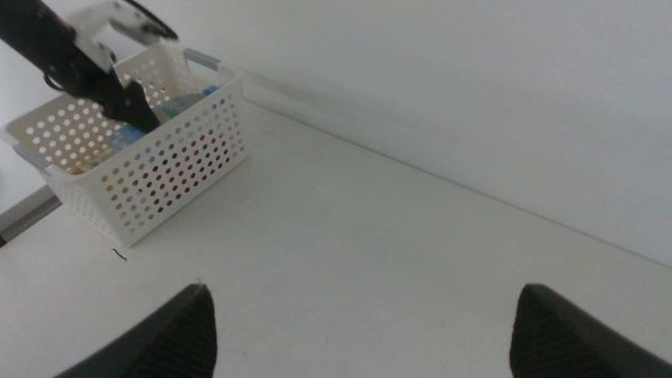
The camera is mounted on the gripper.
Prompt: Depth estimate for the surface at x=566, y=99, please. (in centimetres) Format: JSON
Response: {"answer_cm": 54.1}

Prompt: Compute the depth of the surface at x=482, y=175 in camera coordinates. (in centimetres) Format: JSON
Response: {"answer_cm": 67.7}

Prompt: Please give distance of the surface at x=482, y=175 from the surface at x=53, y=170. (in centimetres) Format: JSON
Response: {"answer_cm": 52.7}

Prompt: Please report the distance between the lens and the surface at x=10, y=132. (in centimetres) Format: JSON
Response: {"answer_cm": 61.2}

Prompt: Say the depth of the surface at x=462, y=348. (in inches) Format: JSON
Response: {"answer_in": 20.8}

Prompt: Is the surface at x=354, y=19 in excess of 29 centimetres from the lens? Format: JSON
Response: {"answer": true}

